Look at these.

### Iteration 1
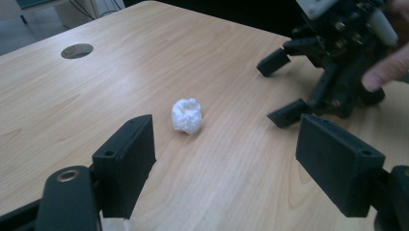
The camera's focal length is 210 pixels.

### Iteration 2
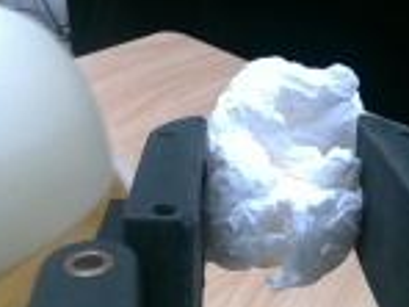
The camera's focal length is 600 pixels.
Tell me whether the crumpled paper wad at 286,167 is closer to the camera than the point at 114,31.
Yes
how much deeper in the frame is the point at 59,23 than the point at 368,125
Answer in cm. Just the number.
183.4
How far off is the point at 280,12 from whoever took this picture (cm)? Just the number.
125.8
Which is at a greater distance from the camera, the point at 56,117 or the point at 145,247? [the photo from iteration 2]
point at 56,117
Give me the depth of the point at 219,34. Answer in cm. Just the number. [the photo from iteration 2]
142.1
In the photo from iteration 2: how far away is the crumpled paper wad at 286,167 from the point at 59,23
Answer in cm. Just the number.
194.3
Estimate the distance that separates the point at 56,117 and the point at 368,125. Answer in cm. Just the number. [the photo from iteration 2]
9.1
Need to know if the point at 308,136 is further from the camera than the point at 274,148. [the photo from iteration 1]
No
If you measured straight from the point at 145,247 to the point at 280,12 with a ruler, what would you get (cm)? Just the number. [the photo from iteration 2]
123.4
